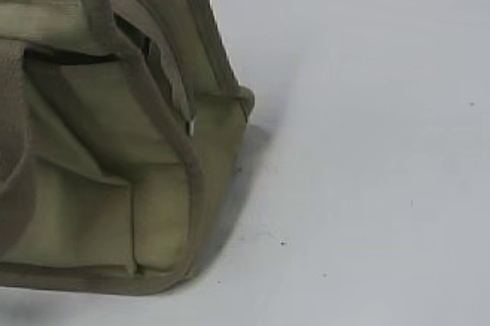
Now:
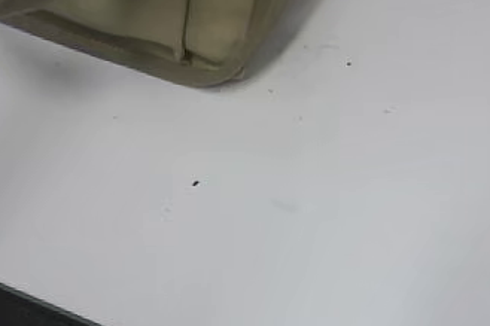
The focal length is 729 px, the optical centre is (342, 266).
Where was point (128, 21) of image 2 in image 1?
[81, 252]
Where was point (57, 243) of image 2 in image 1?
out of view
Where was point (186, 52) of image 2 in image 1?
[138, 266]
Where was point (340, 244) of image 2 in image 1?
out of view
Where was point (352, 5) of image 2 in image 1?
[274, 196]
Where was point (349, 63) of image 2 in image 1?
[282, 243]
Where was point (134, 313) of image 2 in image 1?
out of view
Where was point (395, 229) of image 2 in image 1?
out of view
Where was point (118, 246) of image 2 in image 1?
out of view
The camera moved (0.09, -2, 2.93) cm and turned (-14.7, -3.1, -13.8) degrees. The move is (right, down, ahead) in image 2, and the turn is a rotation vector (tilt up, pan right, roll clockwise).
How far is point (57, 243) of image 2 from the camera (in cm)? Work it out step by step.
In image 1: out of view, so can't triangulate
Depth by eye ≈ 34.2 cm
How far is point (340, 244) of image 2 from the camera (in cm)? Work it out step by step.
In image 1: out of view, so can't triangulate
Depth by eye ≈ 34.1 cm
